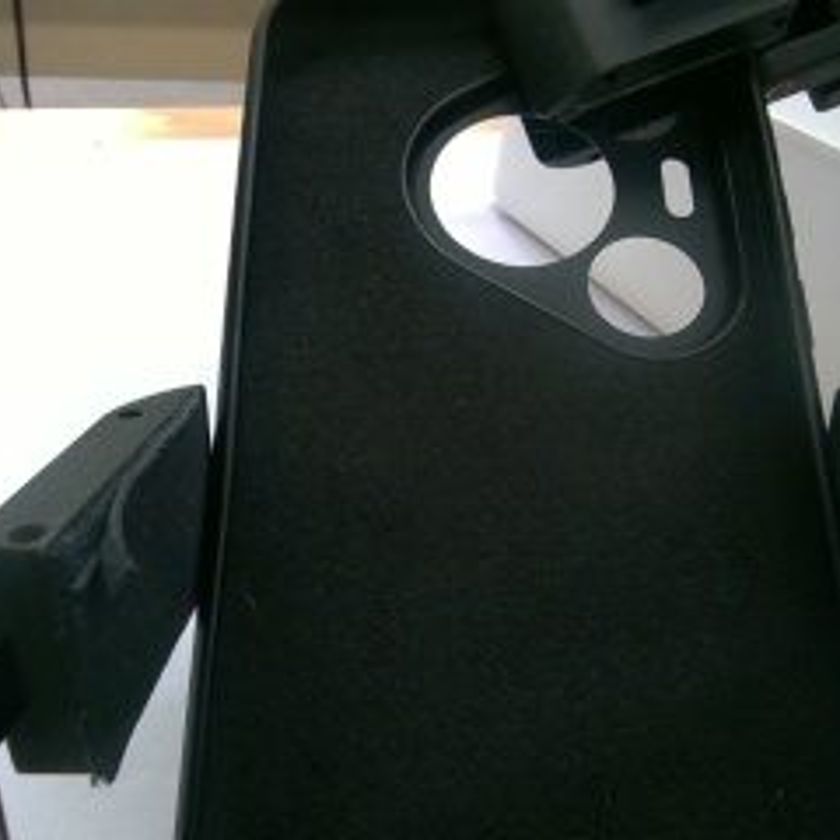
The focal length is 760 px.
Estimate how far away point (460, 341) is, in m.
0.10
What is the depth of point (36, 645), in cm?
6.7
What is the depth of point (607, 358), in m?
0.10
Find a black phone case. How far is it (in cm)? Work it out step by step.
Location: (533, 638)
Opposite edges: (222, 420), (820, 420)
Span in the image = 820 - 222 = 598 px
Real span ≈ 7.5 cm
Distance from the camera = focal length * real span / span in the image = 760 * 7.5 / 598 = 9.5 cm
